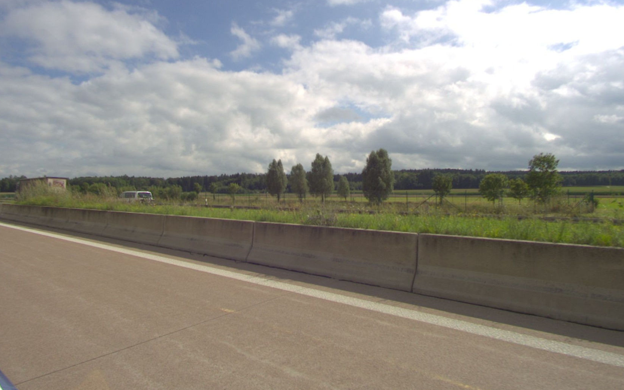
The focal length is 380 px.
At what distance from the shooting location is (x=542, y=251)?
4.71 m

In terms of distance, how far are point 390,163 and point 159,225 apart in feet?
242

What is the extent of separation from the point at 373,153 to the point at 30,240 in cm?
7336

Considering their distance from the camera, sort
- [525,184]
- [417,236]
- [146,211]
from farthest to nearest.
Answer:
1. [525,184]
2. [146,211]
3. [417,236]

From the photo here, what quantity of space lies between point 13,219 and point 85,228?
9.49 m

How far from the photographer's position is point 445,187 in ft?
231

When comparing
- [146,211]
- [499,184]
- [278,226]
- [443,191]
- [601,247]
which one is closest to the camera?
[601,247]

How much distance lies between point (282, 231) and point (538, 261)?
4.13 meters

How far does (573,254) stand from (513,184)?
2243 inches

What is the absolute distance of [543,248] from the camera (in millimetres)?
4669

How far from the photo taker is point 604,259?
4.33 m

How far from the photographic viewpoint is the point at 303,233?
6938 mm

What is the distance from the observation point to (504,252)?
4952 mm

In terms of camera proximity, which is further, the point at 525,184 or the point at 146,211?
the point at 525,184

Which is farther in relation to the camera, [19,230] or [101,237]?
[19,230]

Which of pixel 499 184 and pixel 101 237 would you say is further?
pixel 499 184

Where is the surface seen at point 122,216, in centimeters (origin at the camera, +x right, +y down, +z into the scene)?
(-591, 67, 1138)

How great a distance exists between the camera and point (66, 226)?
13.9 meters

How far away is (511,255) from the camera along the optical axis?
4.89 metres

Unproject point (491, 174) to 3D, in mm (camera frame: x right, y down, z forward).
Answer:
(27932, -3068, 60741)

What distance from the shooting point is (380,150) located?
261 ft

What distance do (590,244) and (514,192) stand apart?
57379 millimetres

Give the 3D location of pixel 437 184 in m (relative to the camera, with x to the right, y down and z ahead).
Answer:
(23.12, -1.89, 71.36)
